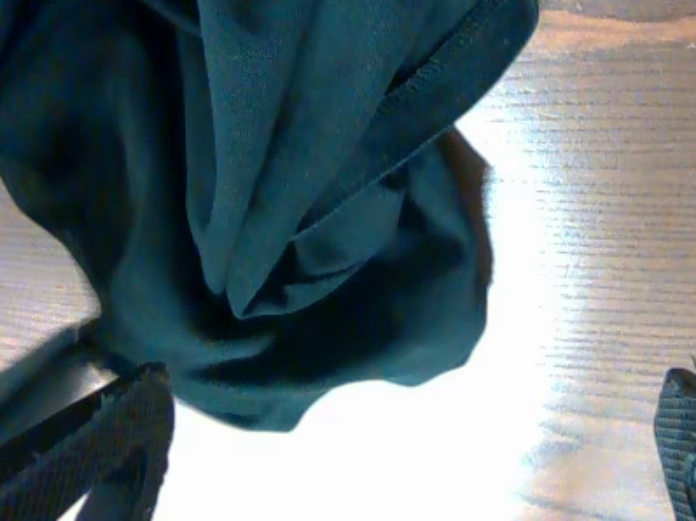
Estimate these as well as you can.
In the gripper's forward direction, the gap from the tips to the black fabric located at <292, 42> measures 0.08 metres.
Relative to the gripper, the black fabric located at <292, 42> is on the left.
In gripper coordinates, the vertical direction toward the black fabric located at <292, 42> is up.
